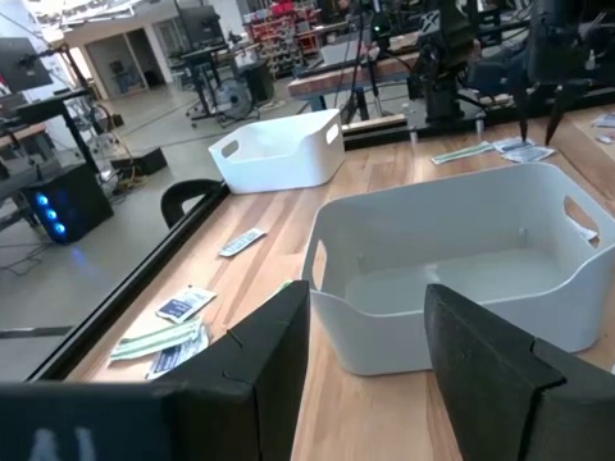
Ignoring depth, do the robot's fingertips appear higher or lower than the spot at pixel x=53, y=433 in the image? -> The robot's fingertips are higher in the image.
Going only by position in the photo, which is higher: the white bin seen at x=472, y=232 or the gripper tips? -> The white bin seen at x=472, y=232 is higher in the photo.
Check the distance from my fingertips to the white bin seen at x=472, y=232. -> 11.1 in away.
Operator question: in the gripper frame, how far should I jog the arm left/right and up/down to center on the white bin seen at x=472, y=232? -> The gripper should go 4.3 in to the right and 2.7 in down.
